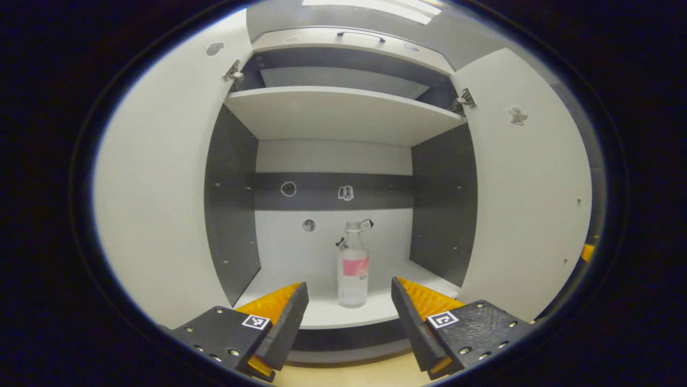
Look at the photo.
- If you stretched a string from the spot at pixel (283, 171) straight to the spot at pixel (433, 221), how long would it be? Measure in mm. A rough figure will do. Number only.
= 456
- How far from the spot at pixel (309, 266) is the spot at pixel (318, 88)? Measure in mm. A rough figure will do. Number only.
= 516
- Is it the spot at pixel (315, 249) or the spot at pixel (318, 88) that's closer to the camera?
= spot at pixel (318, 88)
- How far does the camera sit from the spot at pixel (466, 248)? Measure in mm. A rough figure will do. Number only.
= 296
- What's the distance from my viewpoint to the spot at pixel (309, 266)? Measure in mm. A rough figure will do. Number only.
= 477
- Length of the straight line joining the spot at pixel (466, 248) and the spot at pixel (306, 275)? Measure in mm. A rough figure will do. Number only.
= 427
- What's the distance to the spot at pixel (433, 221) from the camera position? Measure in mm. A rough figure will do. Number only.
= 430
